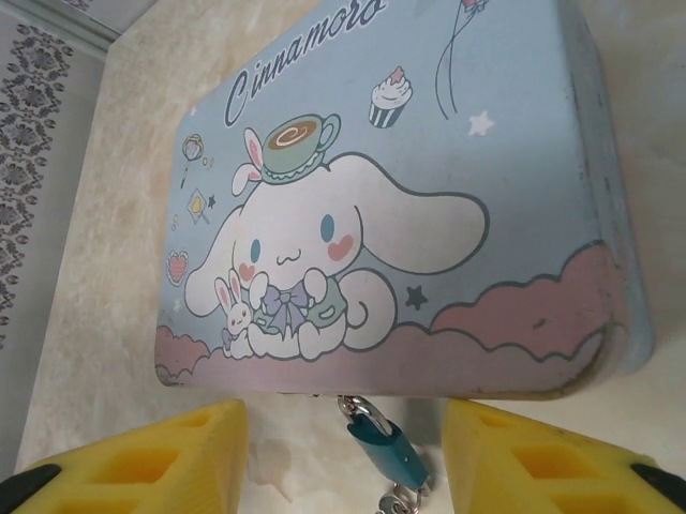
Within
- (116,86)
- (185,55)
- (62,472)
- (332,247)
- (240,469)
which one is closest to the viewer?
(62,472)

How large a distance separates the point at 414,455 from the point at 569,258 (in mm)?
104

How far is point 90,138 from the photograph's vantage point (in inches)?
24.01

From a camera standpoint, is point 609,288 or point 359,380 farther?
point 359,380

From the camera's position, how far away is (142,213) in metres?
0.420

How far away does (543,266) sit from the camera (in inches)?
3.17

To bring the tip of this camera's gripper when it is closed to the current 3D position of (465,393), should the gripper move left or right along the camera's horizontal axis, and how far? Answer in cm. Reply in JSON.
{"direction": "right", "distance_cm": 2.5}

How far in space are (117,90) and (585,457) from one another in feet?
2.148

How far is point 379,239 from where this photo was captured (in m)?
0.108

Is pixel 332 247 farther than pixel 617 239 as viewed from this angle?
Yes

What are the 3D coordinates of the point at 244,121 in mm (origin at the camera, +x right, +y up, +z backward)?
(-38, 54, -162)

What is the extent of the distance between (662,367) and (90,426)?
0.467m

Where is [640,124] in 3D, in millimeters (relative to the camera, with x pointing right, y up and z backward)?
(99, 46, -139)

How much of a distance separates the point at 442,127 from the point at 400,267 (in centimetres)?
3.5

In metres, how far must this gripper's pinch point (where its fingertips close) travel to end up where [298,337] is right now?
0.034

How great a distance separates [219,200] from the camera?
166mm

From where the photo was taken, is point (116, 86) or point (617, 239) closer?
point (617, 239)

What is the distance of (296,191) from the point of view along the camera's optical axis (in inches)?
5.25

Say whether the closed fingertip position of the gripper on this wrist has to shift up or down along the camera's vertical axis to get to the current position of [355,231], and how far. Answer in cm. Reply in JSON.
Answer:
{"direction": "up", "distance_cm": 4.3}

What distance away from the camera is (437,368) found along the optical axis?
91 millimetres

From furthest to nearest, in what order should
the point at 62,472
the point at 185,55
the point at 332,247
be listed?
the point at 185,55, the point at 332,247, the point at 62,472

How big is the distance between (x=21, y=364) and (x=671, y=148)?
762 mm

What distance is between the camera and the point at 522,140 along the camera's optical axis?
87mm

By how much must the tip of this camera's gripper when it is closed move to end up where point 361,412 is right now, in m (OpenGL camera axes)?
(0.006, -0.019, -0.058)

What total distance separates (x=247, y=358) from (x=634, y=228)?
13.1 centimetres

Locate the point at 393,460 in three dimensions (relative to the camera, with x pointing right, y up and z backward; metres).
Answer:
(0.018, -0.070, -0.147)

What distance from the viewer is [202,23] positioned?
40.5cm
